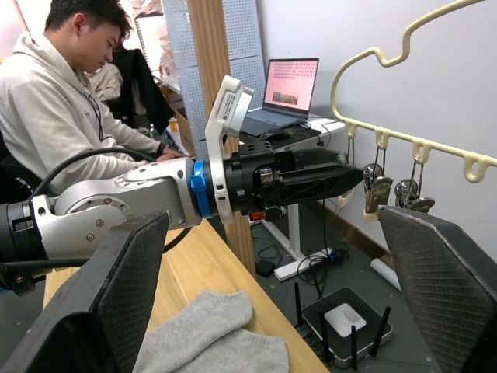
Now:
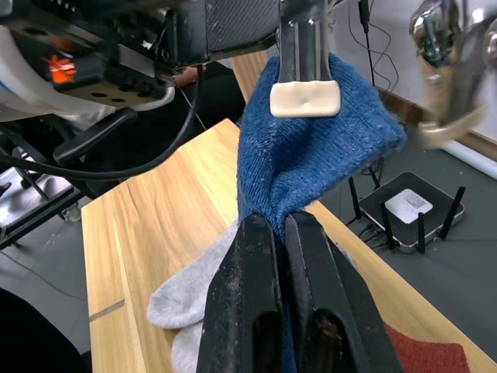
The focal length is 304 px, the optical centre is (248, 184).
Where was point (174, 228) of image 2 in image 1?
hidden
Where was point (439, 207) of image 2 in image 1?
[371, 324]
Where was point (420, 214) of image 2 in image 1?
[353, 328]
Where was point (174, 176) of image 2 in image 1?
hidden
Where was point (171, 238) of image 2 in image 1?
hidden
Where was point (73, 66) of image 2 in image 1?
moved
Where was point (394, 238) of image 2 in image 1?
[330, 350]
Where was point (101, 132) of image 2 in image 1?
hidden
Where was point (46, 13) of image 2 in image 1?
moved
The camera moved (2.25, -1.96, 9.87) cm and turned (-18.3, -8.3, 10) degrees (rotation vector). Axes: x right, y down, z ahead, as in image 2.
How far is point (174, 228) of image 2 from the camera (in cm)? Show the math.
Match in image 1: hidden, so can't triangulate
Depth by eye ≈ 40.2 cm
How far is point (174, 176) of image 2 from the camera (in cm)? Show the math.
Match in image 1: hidden, so can't triangulate
Depth by eye ≈ 48.4 cm
